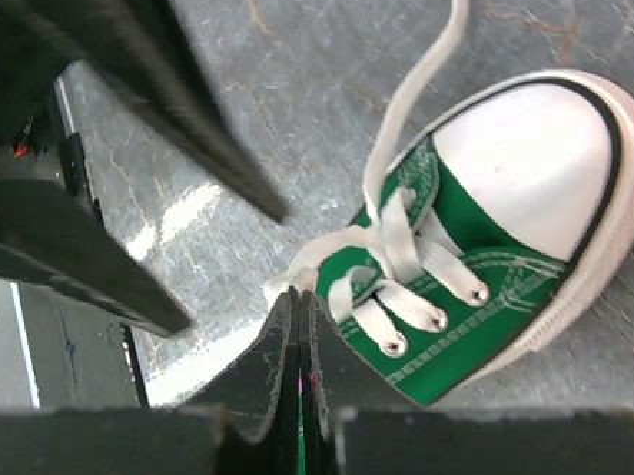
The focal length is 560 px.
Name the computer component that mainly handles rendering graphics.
The GPU
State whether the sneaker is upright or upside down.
The sneaker is upright, with its top facing the camera.
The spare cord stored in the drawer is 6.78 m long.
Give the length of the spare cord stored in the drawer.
6.78 m
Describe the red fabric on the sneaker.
The fabric is green, not red.
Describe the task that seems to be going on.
The gripper seems to be handling the laces, perhaps to tie or thread them.
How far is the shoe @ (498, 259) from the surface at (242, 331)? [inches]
6.7 in
